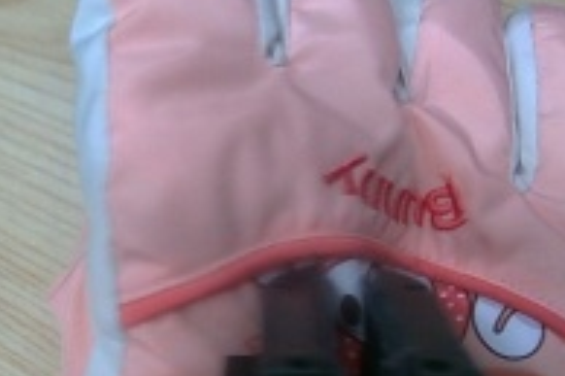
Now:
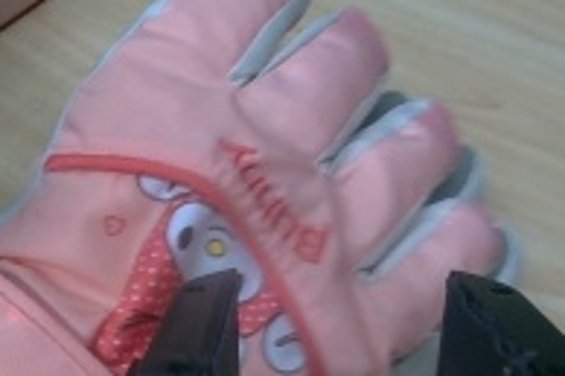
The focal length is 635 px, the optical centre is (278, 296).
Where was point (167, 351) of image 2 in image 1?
on the gripper
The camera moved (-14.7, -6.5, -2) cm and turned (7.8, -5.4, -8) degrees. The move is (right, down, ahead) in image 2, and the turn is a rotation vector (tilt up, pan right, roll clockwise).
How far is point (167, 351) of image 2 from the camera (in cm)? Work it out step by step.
In image 1: it moves with the camera, so can't triangulate
Depth ≈ 7.8 cm
